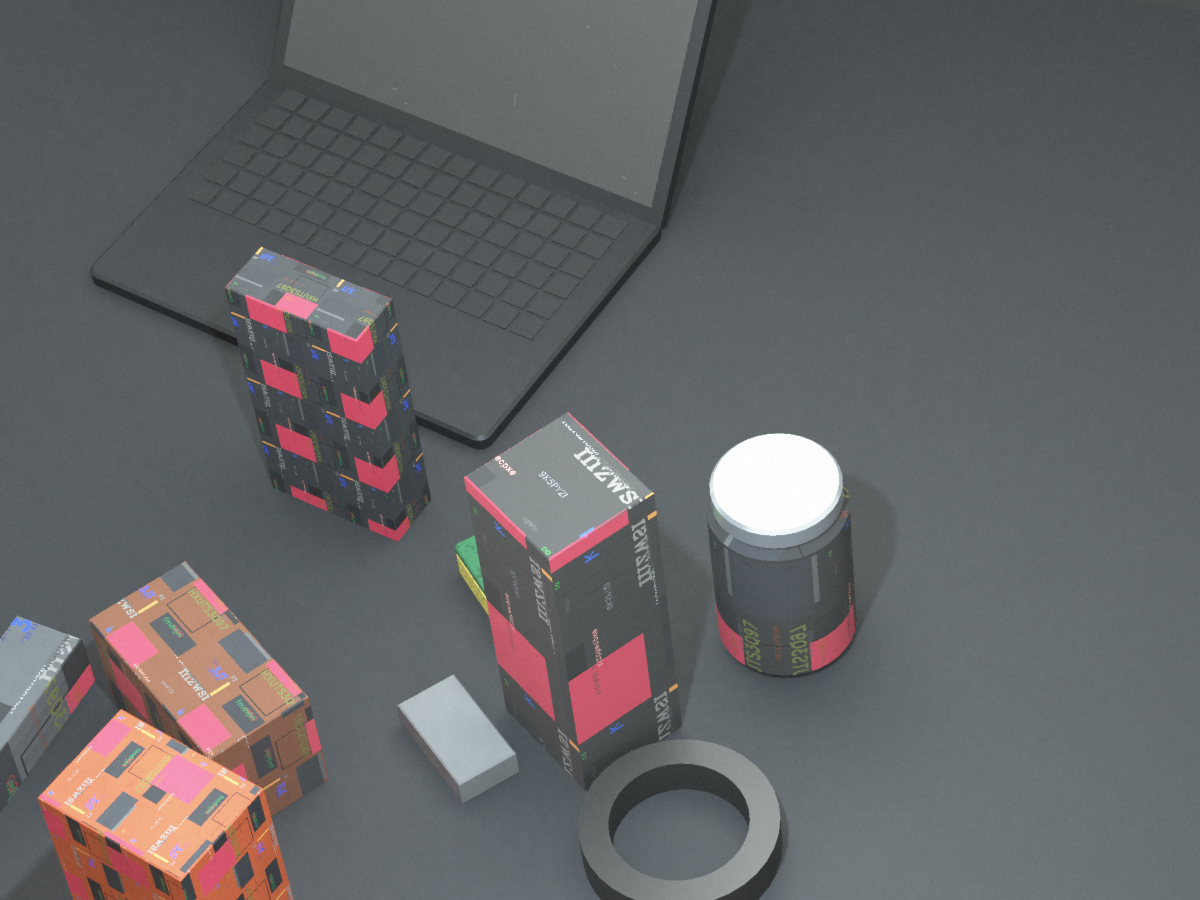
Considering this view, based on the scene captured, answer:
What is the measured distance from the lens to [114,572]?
6.961 feet

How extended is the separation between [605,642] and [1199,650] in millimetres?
345

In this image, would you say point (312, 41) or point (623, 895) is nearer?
point (623, 895)

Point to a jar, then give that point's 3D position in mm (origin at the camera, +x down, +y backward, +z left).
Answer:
(781, 554), at (56, -1944, -97)

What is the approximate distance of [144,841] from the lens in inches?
70.39

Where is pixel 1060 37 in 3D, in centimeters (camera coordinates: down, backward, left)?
(-26.7, -234.5, -29.8)

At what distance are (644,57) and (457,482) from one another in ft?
0.967

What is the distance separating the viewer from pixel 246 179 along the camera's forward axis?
2.308 meters

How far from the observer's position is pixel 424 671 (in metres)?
2.053

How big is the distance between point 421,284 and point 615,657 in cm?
39.0

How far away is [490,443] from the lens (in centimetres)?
215.6

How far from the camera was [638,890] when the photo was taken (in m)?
1.915

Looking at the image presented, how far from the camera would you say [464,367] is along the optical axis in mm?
2187

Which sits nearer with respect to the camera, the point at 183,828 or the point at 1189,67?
the point at 183,828

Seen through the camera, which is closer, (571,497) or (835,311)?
(571,497)

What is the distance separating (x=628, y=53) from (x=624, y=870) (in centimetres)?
55.9

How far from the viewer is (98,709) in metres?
2.056

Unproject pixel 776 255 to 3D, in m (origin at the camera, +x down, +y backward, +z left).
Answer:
(-0.120, -2.241, -0.109)
